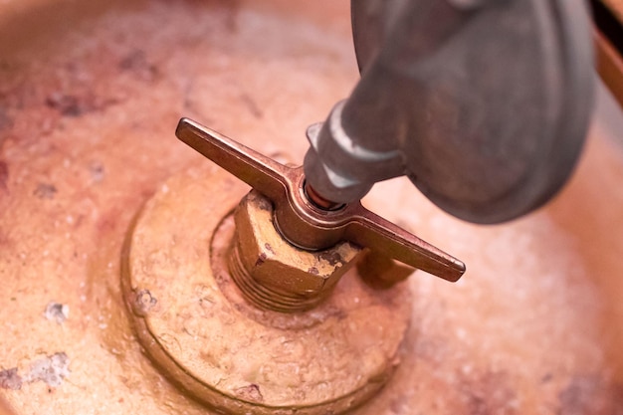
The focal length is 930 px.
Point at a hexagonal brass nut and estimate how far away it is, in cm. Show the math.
Position in the image: (283, 257)
Edges: (236, 231), (333, 286)
Apparent span = sqrt((333 - 236)**2 + (286 - 231)**2) = 112 px
Real span ~ 3.3 cm
Distance from the camera = focal length * real span / apparent span = 930 * 3.3 / 112 = 27.4 cm
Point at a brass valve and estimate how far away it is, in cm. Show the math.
Position in the image: (311, 212)
Edges: (176, 132), (455, 280)
Apparent span = sqrt((455 - 176)**2 + (280 - 132)**2) = 316 px
Real span ~ 9.1 cm
Distance from the camera = focal length * real span / apparent span = 930 * 9.1 / 316 = 26.8 cm
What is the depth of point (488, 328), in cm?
33.5
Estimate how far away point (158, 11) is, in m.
0.357
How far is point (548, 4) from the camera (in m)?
0.195
